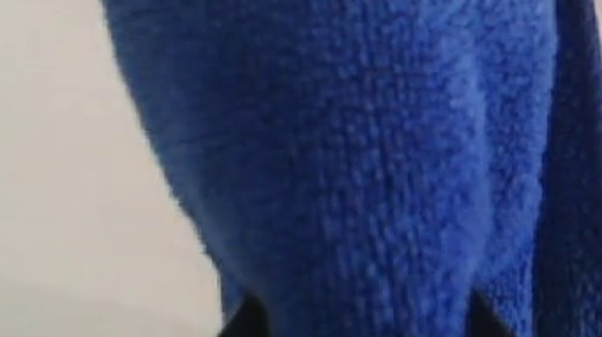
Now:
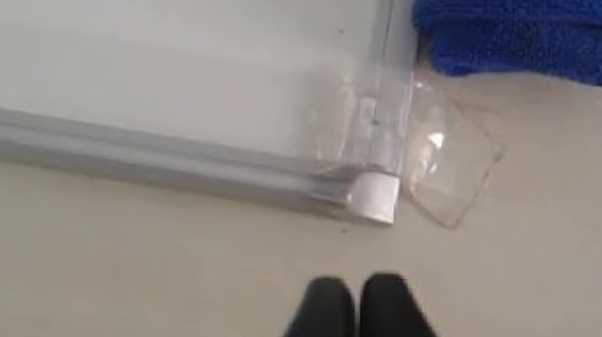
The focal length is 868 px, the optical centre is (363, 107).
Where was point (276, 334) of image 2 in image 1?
out of view
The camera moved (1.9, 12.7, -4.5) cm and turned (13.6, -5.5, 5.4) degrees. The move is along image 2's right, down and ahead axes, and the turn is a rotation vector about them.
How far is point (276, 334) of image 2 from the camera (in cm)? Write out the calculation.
Match in image 1: out of view, so can't triangulate
Depth ≈ 25.1 cm
